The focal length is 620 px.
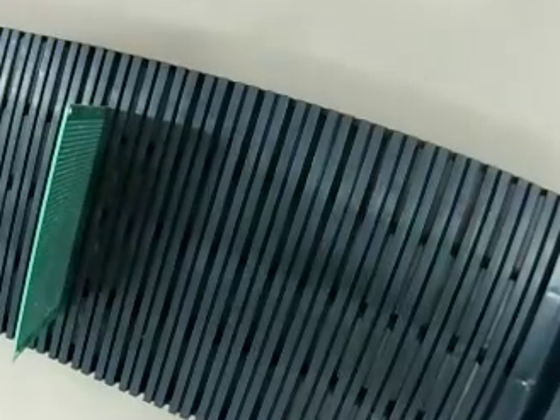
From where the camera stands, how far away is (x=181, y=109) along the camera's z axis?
1.018ft

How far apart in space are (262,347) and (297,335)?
0.02 m

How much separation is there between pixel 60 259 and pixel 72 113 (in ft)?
0.31

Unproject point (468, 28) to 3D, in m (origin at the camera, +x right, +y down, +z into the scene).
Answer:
(0.100, -0.095, 0.303)

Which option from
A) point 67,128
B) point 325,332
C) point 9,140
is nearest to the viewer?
point 67,128

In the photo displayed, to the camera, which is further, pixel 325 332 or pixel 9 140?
pixel 9 140

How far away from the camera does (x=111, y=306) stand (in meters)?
0.33

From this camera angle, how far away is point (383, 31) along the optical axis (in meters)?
0.31

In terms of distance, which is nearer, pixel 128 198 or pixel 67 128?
pixel 67 128

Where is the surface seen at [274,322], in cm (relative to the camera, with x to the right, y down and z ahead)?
(-0.2, 5.7, 31.0)

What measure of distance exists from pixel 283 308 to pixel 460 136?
0.13m

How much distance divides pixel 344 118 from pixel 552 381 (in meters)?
0.16

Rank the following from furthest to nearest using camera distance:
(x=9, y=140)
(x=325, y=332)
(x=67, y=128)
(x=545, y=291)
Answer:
(x=9, y=140) → (x=325, y=332) → (x=545, y=291) → (x=67, y=128)

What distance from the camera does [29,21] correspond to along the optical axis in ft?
1.13

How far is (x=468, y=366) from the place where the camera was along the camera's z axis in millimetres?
291

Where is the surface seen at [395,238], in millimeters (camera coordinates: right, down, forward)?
(56, 13, 297)

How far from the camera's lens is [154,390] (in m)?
0.33

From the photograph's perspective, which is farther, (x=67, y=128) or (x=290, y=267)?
(x=290, y=267)

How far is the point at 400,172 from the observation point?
0.29 metres

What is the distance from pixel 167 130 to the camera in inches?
12.31

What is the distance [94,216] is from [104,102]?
6.3cm

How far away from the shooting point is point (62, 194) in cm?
28.2
